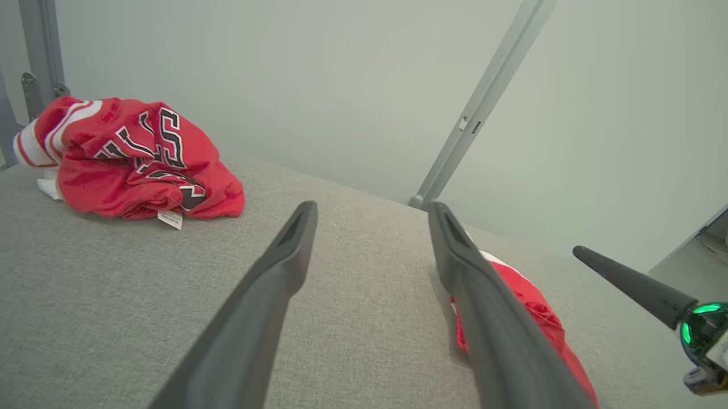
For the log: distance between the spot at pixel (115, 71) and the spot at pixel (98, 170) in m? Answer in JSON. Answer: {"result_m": 0.532}
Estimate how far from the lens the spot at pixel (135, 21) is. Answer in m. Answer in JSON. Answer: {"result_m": 0.540}
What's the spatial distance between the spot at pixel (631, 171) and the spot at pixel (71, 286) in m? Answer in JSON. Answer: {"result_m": 1.142}
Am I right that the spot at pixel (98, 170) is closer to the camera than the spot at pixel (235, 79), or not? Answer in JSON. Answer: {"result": true}
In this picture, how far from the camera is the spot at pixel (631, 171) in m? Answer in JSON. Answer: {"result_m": 0.757}
